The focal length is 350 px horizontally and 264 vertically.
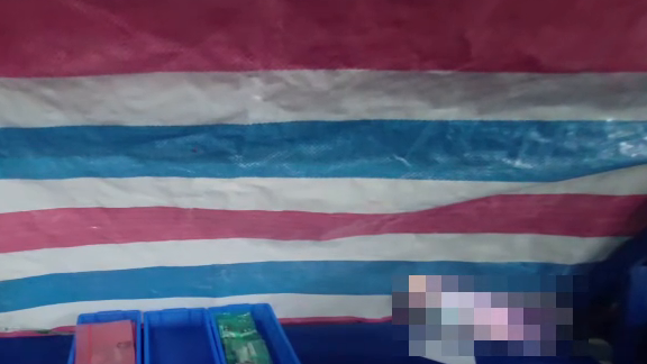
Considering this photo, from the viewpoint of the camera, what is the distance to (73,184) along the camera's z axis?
0.361m

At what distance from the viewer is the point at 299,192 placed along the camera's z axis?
1.452 ft

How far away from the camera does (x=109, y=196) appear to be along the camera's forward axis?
382 mm

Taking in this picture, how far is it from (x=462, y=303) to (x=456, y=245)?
10.9cm

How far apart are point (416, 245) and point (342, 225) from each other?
0.468ft

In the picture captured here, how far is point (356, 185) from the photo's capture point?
458 millimetres

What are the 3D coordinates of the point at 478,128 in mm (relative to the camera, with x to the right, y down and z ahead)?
(137, -60, 472)

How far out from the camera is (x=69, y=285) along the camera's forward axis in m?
0.397

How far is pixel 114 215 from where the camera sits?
1.314 feet

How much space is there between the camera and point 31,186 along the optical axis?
344 mm

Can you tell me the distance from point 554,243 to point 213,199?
0.450 m

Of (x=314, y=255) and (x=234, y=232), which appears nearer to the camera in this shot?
(x=234, y=232)

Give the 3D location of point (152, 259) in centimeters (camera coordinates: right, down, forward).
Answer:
(-22.6, 13.3, 45.7)

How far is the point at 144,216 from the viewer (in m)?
0.416

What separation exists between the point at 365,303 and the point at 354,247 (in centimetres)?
13.4

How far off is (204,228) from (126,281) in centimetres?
15.9

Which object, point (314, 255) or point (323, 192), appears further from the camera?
point (314, 255)

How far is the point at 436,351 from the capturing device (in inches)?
19.88

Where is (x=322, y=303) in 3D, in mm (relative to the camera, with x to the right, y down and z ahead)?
(13, 244, 565)

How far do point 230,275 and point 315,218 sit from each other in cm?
16.8
